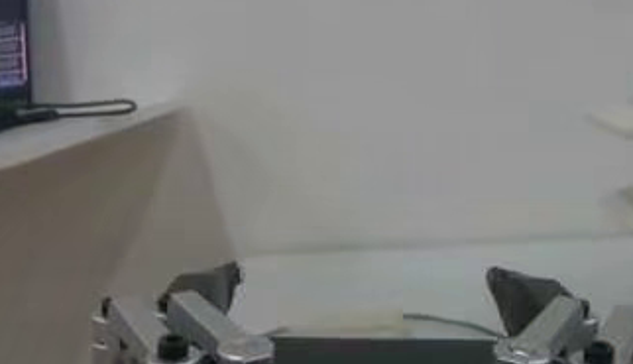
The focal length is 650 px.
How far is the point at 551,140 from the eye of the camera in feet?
2.37

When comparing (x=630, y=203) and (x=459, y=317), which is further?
(x=459, y=317)

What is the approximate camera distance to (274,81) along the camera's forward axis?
78.2 centimetres

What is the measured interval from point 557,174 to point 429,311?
0.24m

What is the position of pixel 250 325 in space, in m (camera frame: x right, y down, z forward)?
(-0.062, 0.135, 0.637)

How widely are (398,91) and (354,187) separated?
0.418ft

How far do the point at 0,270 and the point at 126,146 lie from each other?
270 mm

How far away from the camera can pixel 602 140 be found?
0.71 m

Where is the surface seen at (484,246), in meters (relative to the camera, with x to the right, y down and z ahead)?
(0.191, 0.072, 0.736)

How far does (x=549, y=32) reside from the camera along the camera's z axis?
27.45 inches

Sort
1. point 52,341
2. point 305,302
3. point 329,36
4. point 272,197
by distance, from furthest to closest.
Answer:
point 52,341 > point 272,197 > point 329,36 > point 305,302

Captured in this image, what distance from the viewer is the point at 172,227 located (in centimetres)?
85.4

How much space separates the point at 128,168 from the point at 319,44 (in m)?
0.30

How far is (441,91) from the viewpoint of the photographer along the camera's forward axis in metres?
0.74

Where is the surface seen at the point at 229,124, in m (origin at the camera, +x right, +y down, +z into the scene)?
(-0.108, -0.072, 0.807)

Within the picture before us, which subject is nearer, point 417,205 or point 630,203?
point 630,203

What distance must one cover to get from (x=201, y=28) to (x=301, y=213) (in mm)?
259

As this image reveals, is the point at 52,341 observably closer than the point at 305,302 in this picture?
No

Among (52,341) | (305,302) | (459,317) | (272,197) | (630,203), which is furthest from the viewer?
(52,341)

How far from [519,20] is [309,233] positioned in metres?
0.35

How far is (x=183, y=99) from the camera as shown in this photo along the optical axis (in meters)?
0.81

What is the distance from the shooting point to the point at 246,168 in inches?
32.01

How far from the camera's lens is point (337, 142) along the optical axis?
0.78 metres
